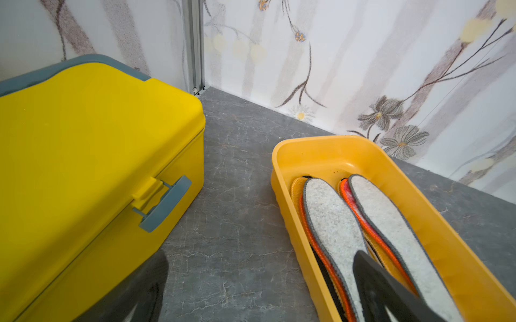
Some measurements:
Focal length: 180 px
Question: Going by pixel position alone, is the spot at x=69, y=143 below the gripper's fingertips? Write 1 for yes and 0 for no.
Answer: 0

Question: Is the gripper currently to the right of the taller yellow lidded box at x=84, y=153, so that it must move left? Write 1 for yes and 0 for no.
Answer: 1

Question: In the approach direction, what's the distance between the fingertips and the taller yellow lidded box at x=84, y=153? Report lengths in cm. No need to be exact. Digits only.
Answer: 5

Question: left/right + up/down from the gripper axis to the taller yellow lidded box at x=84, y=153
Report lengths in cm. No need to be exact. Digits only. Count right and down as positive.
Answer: -13, -3

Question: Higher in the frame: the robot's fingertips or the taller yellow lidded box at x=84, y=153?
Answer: the taller yellow lidded box at x=84, y=153

